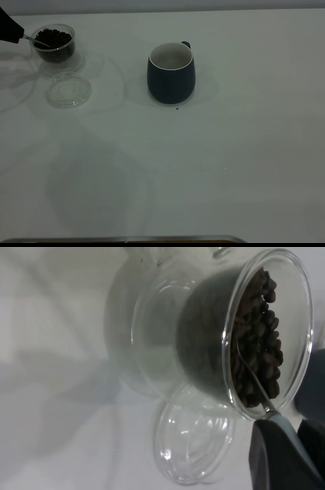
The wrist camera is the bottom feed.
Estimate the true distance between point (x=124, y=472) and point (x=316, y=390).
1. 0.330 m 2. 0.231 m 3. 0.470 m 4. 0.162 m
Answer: 2
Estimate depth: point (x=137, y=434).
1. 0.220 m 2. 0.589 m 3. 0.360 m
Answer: 1
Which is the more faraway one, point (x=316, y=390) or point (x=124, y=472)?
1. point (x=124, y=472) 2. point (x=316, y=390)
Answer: 2
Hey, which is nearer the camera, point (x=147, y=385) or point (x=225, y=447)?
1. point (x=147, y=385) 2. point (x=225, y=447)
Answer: 1
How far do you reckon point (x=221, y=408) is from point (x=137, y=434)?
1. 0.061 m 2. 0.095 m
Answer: 2
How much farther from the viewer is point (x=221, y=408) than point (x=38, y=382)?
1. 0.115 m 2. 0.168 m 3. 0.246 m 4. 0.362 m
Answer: 1
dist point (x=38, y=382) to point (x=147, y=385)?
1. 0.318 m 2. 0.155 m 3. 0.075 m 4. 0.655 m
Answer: 3
